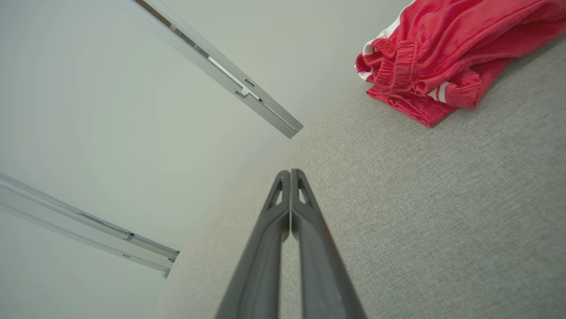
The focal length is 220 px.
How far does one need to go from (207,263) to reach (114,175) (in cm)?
75.6

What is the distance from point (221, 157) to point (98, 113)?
46.4 cm

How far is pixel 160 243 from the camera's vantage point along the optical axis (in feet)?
3.905

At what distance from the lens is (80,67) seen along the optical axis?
2.214 feet

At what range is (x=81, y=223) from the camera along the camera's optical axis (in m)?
1.033

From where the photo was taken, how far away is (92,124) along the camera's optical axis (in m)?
0.787

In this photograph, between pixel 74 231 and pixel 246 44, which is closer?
pixel 246 44

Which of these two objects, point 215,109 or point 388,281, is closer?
point 388,281

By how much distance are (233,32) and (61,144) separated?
2.714 ft

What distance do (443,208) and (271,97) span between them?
647mm

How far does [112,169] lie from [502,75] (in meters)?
1.170

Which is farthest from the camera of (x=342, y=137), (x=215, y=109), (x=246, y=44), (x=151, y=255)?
(x=151, y=255)

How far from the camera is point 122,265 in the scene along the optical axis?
1042 millimetres

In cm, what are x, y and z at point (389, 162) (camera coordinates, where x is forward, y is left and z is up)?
(23.6, -11.6, -0.3)

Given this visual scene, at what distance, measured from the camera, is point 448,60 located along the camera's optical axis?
0.187 metres

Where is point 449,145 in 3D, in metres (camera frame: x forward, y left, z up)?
(0.197, -0.153, 0.013)

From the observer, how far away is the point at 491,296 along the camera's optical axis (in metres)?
0.128

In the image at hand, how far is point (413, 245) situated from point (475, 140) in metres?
0.104

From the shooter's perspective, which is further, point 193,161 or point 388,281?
point 193,161

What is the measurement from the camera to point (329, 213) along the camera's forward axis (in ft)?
0.858

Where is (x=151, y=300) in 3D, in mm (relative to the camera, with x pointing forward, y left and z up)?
(1049, 651, -699)

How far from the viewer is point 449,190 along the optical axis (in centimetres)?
17.8

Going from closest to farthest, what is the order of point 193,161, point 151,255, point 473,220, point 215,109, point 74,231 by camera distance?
1. point 473,220
2. point 215,109
3. point 193,161
4. point 74,231
5. point 151,255
